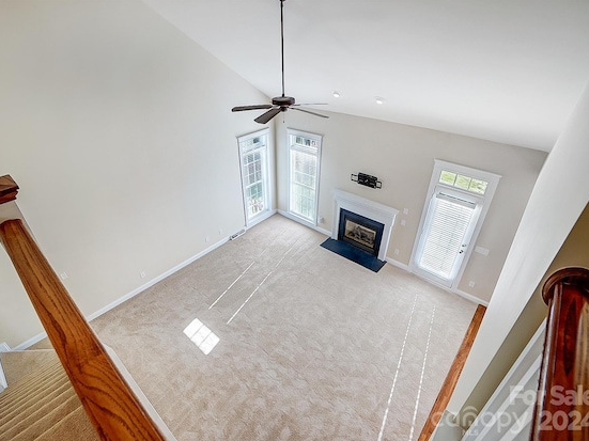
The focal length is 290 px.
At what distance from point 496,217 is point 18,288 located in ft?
23.5

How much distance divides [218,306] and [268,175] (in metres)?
3.52

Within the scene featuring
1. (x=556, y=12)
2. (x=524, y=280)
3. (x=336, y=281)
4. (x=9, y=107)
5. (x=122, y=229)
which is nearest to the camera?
(x=524, y=280)

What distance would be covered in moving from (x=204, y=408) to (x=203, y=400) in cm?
10

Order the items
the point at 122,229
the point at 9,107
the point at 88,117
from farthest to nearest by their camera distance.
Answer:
the point at 122,229 → the point at 88,117 → the point at 9,107

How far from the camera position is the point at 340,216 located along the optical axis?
6.77 m

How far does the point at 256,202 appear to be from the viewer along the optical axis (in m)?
7.41

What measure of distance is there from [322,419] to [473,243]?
368cm

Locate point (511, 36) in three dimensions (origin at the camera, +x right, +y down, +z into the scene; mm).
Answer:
(1615, -1374, 2297)

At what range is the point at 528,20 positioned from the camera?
2118 millimetres

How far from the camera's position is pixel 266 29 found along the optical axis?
3475 mm

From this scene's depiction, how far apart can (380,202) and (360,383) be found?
3.33 m

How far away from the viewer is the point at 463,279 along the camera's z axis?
551 cm

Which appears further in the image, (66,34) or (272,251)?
(272,251)

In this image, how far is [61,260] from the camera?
4151 mm

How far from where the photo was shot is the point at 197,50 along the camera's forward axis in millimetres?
4727

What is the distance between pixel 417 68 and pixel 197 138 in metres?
3.76

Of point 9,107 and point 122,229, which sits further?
point 122,229

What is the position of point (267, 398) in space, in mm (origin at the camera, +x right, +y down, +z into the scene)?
(-372, 2427, 3948)

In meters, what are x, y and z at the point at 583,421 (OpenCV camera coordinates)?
(0.53, 0.37, 0.57)

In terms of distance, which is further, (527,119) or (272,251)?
(272,251)

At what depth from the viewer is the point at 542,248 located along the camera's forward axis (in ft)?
4.24

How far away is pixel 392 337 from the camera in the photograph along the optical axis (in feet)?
15.9
